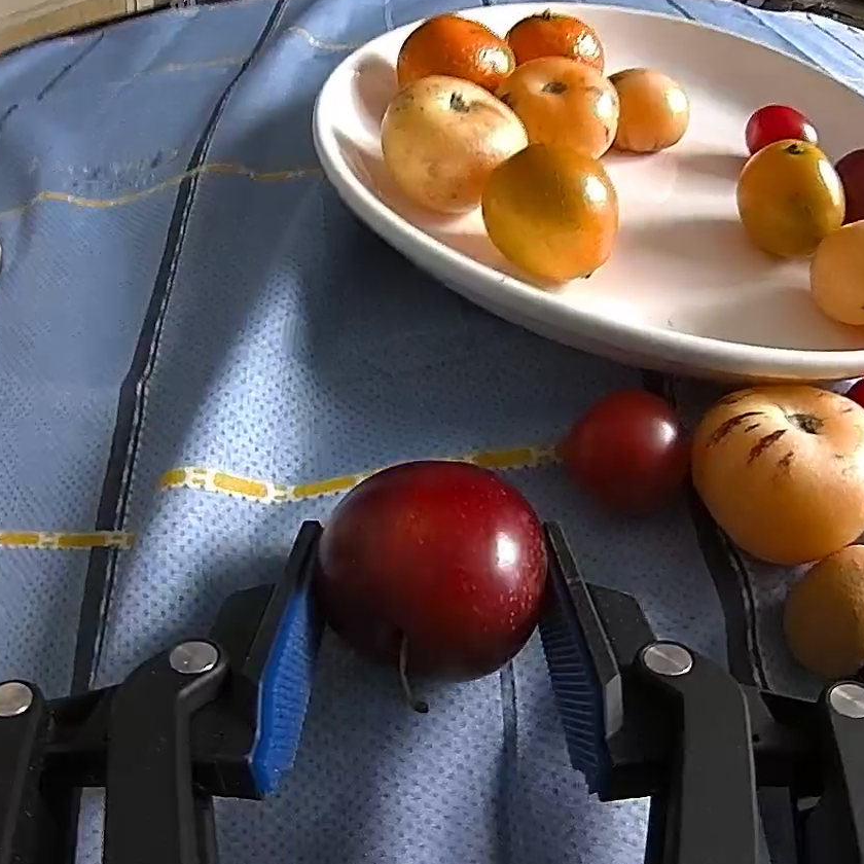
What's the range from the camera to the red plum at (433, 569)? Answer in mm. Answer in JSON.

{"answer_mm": 94}

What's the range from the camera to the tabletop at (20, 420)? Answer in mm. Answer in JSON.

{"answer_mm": 161}

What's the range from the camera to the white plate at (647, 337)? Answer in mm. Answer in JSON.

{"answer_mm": 128}

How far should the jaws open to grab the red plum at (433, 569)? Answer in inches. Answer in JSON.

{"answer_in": 1.5}

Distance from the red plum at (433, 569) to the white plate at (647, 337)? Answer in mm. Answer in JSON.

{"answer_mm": 68}

